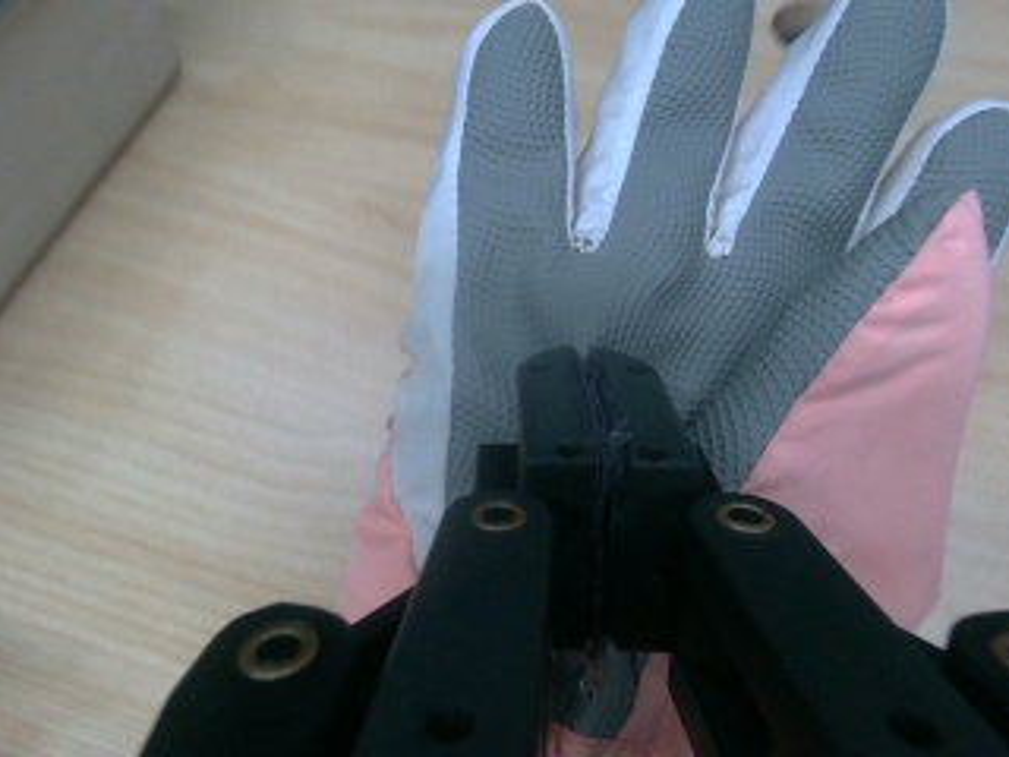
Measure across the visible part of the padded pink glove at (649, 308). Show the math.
Actual size ≈ 8.5 cm
Edges: (417, 260), (973, 377)
Apparent size = √((973 - 417)² + (377 - 260)²) = 568 px
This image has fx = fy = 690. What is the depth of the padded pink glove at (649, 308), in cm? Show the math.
Distance from the camera = focal length × actual size / apparent size = 690 × 8.5 / 568 = 10.3 cm
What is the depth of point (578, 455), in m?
0.077
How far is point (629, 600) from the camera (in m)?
0.078
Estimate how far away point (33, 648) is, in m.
0.193
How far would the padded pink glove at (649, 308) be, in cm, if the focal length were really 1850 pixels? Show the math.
Distance from the camera = focal length × actual size / apparent size = 1850 × 8.5 / 568 = 27.7 cm
